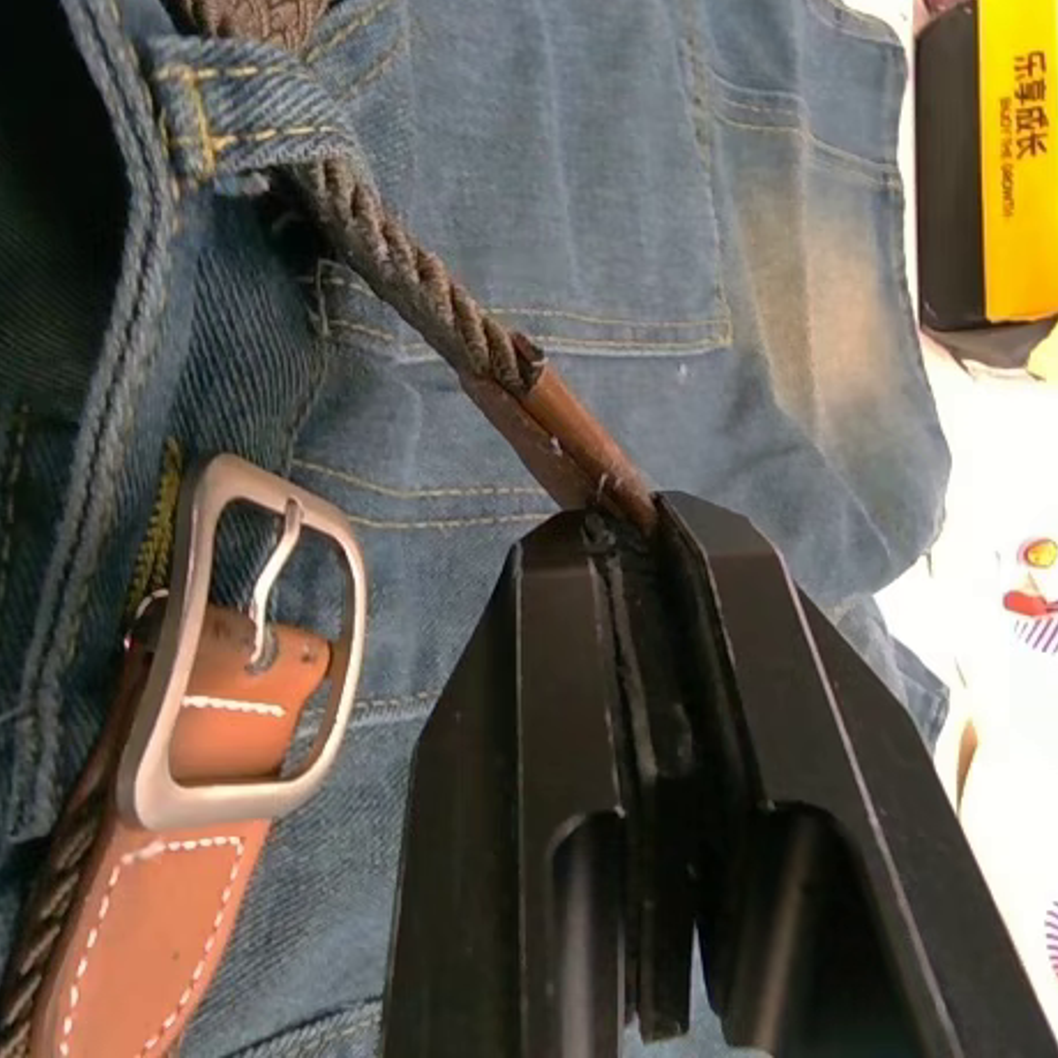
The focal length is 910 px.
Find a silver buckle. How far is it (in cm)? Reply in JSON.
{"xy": [155, 803], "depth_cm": 9.5}
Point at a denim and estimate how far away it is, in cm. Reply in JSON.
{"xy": [641, 146], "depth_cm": 24.7}
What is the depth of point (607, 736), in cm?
6.0
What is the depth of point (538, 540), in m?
0.08
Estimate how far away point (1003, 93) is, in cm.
48.9
